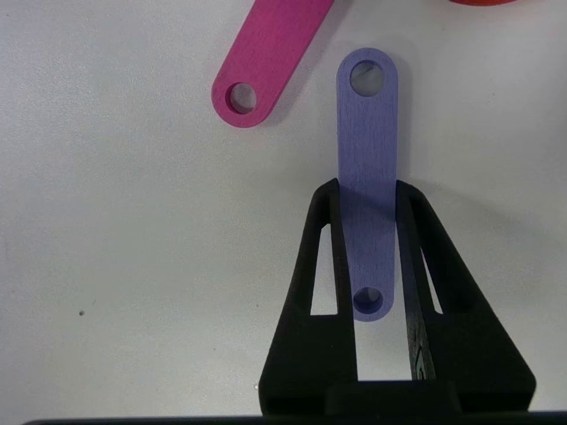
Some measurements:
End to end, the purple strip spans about 8cm.
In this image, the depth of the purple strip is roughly 11cm.
